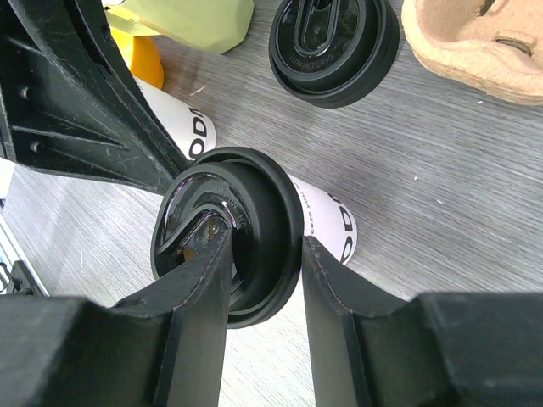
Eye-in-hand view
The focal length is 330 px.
estimated 3D distance, the spot at (204, 100) to the spot at (428, 214) (inches) ... 9.5
the spot at (522, 176) vs the spot at (148, 41) closest ... spot at (522, 176)
lens-to-spot at (187, 221) distance (inches) ... 6.3
straight-line distance the spot at (148, 41) to the spot at (522, 176) (inches) ... 13.4
the spot at (204, 100) observed depth (inches) ... 13.4
